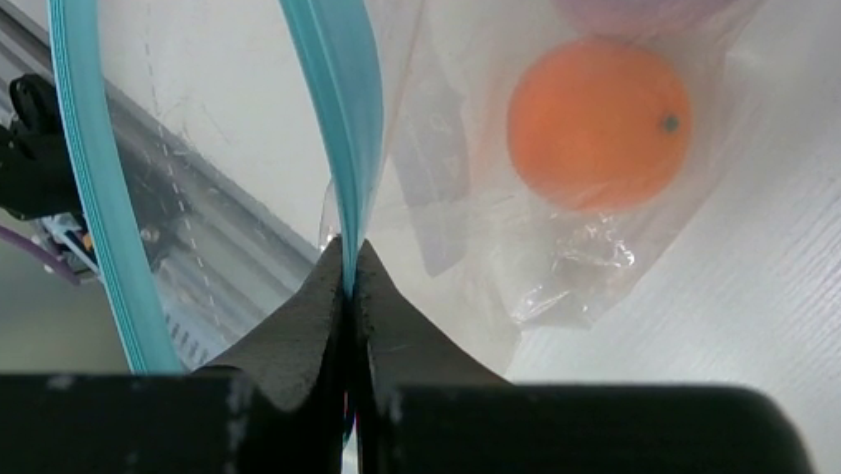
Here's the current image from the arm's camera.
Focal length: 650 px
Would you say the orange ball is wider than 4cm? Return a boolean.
true

